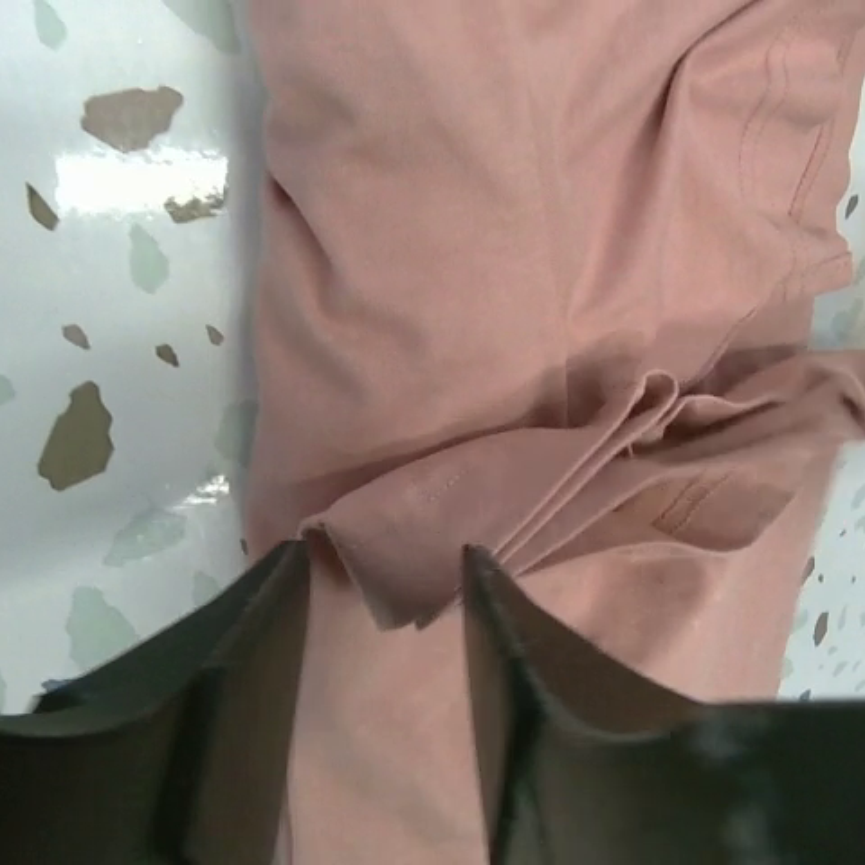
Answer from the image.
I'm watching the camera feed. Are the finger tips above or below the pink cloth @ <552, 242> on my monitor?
below

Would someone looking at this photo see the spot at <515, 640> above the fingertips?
no

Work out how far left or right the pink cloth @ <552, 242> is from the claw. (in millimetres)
right 40 millimetres

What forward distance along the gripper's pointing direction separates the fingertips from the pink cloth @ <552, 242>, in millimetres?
approximately 69 millimetres

